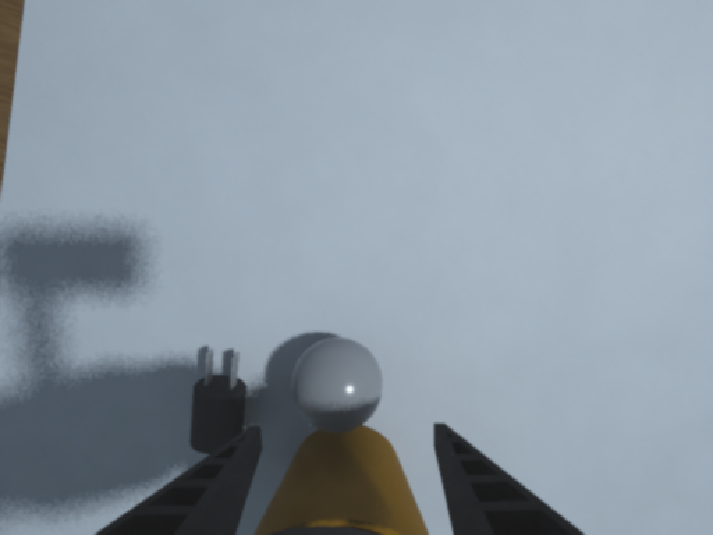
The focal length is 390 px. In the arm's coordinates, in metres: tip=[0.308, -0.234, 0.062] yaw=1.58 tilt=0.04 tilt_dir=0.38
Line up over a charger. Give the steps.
Charger: at (216, 407)
Going straight down, the gripper lands at: (348, 410)
Offset right in the image ~ -0.064 m
Offset up in the image ~ -0.009 m
Image right, in the arm's axes = (cos(yaw), sin(yaw)) = (cos(1.58), sin(1.58)) = (-0.009, 1.000)
Image up, in the arm's axes = (-sin(yaw), cos(yaw)) = (-1.000, -0.009)
Move = offset right * image right + offset up * image up = -0.064 * (-0.009, 1.000) + (-0.009) * (-1.000, -0.009) = (0.010, -0.064) m
Goal = tip + move = (0.308, -0.234) + (0.010, -0.064) = (0.318, -0.298) m
Length of the move = sqrt(0.010**2 + (-0.064)**2) = 0.065 m
Lined up already (within 0.02 m)? 0.065 >= 0.02, so no
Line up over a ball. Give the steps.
Ball: at (337, 385)
Going straight down, the gripper lands at: (348, 410)
Offset right in the image ~ -0.004 m
Offset up in the image ~ 0.010 m
Image right, in the arm's axes = (cos(yaw), sin(yaw)) = (cos(1.58), sin(1.58)) = (-0.009, 1.000)
Image up, in the arm's axes = (-sin(yaw), cos(yaw)) = (-1.000, -0.009)
Move = offset right * image right + offset up * image up = -0.004 * (-0.009, 1.000) + 0.010 * (-1.000, -0.009) = (-0.010, -0.004) m
Goal = tip + move = (0.308, -0.234) + (-0.010, -0.004) = (0.298, -0.238) m
Length of the move = sqrt((-0.010)**2 + (-0.004)**2) = 0.011 m
Lined up already (within 0.02 m)? 0.011 < 0.02, so yes
